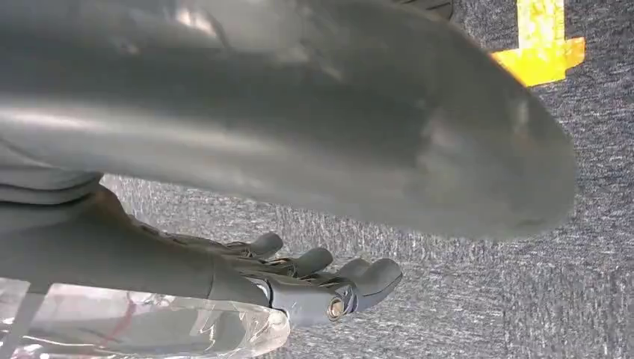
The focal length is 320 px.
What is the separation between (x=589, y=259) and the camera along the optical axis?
552mm

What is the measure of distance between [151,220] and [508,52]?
112.9 cm

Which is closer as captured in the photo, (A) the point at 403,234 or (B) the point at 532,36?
(B) the point at 532,36

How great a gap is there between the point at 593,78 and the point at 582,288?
0.359m

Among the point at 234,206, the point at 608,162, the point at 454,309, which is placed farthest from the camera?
the point at 234,206

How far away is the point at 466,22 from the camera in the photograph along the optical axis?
60.2cm

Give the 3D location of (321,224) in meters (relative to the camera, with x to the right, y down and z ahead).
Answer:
(0.009, 0.107, 0.804)

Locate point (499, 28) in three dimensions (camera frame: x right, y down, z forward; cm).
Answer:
(32.9, -27.7, 57.8)

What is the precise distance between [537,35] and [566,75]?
85 millimetres

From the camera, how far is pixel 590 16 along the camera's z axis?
515mm

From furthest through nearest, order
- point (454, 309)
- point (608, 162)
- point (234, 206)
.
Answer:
point (234, 206) → point (454, 309) → point (608, 162)

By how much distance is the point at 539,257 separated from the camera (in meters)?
0.588

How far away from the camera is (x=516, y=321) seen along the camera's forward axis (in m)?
0.618

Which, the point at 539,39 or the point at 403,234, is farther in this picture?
the point at 403,234

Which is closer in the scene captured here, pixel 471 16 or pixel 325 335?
pixel 471 16

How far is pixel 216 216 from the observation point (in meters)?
0.969

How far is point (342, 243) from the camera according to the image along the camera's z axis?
2.564ft

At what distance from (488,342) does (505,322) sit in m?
0.057

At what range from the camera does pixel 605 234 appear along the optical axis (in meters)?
0.536

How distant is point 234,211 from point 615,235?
83.6 cm

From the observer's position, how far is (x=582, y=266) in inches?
21.96

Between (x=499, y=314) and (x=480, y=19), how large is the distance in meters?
0.566

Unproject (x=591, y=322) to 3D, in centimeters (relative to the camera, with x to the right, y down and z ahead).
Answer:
(48.0, 24.7, 56.1)
